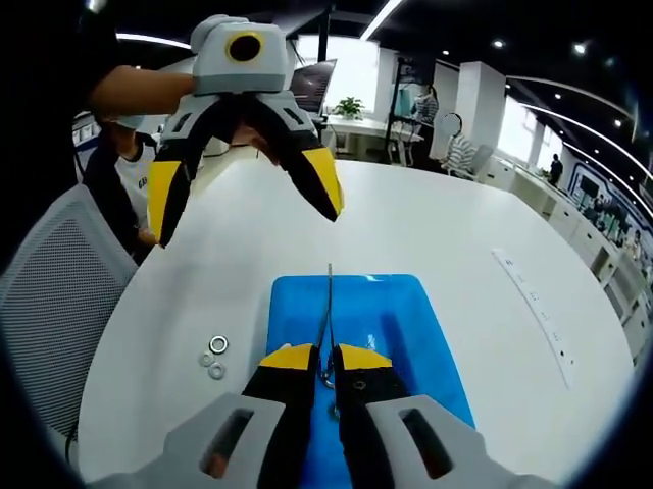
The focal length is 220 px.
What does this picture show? Two hand-held grippers with yellow-tipped jaws are over a white table in an office, one of them above a blue tray and holding a thin metal tool.
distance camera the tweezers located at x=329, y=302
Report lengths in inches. 7.0
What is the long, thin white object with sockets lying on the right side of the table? It looks like a power strip.
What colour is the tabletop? The tabletop is white.
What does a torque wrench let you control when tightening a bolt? How much turning force is applied
